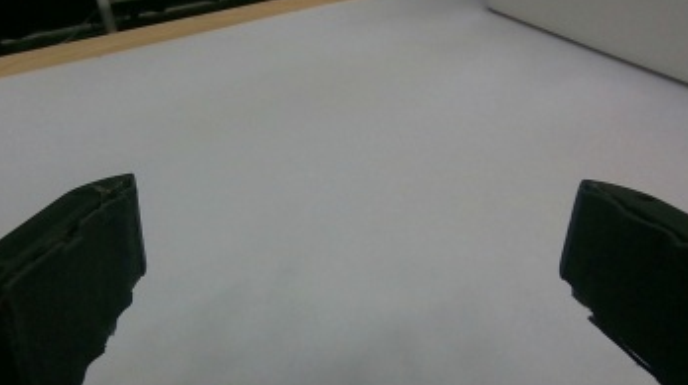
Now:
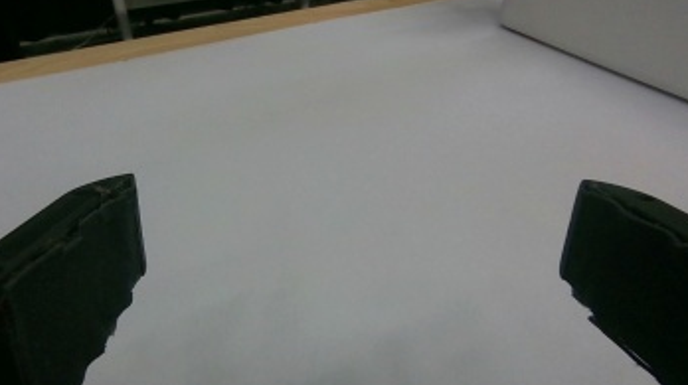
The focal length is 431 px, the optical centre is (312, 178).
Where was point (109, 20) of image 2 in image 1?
[93, 15]
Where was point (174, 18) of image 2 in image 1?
[160, 11]
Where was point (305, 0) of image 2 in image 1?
out of view
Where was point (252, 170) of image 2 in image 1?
[227, 169]
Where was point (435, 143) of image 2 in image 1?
[419, 133]
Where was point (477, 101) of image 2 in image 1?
[462, 88]
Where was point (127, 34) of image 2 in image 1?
[111, 28]
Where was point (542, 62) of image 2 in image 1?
[530, 45]
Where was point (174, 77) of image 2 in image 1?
[149, 73]
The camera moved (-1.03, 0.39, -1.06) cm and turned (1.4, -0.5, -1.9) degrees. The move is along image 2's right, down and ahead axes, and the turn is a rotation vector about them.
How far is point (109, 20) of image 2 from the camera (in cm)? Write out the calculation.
Same point in image 1: (93, 15)
Lens distortion: small
With the camera's turn undone = (93, 15) rotated by (-1.4, 0.5, 1.9) degrees = (105, 21)
Shift in x = 105 - 109 = -4 px, too small to triangulate
Estimated depth ≈ 172.9 cm
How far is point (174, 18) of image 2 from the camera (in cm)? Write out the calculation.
Same point in image 1: (160, 11)
Lens distortion: small
With the camera's turn undone = (160, 11) rotated by (-1.4, 0.5, 1.9) degrees = (171, 19)
Shift in x = 171 - 174 = -3 px, too small to triangulate
Estimated depth ≈ 206.2 cm
